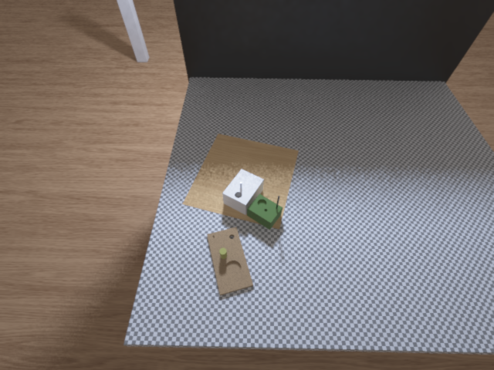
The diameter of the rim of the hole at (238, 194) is 22 mm.
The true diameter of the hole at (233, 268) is 44 mm.
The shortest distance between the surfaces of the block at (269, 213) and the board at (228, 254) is 52 mm.
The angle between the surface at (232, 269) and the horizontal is 0°.
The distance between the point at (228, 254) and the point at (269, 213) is 164 mm.
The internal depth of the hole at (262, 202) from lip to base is 7 mm.
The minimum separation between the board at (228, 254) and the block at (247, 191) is 51 mm.
